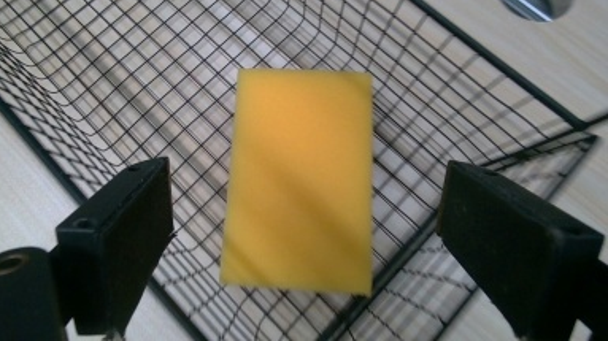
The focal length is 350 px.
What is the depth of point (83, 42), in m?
0.225
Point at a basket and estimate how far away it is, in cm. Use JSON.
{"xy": [103, 46], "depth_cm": 22.2}
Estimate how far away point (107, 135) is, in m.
0.208
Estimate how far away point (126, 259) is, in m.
0.068
